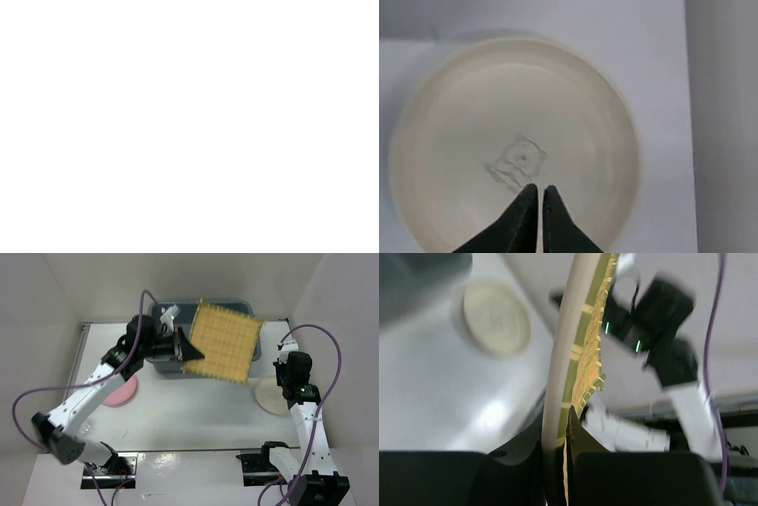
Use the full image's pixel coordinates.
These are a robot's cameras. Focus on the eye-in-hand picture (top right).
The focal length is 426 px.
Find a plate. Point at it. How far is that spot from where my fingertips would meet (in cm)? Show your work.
Where the fingertips would meet: at (540, 194), depth ≈ 14.9 cm
Plate: at (514, 152), depth ≈ 35.2 cm
Ahead = object depth - fingertip depth = 35.2 - 14.9 = 20.3 cm
Right of the fingertips ≈ -2.9 cm
Down from the fingertips ≈ -0.8 cm
Straight-line distance = √(ahead² + right² + down²) = √(20.3² + (-2.9)² + (-0.8)²) = 20.5 cm
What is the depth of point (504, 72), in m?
0.354
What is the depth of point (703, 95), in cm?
42.0
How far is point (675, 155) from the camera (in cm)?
39.8
